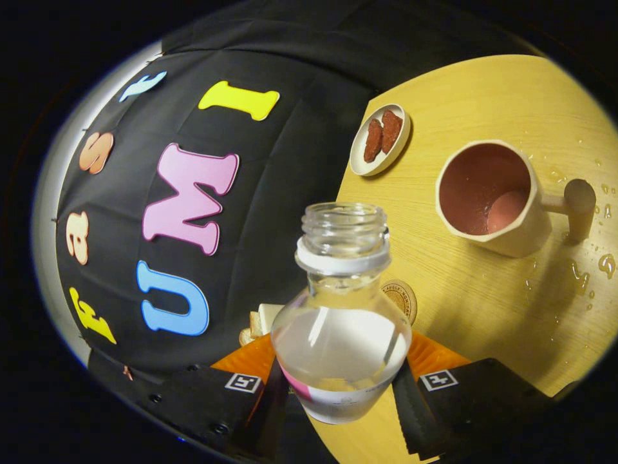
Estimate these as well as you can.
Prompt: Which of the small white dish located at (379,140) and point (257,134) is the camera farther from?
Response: Point (257,134).

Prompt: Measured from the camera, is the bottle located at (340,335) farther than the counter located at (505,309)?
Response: No.

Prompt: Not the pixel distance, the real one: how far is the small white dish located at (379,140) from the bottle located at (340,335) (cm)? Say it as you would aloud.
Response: Forty-seven centimetres.

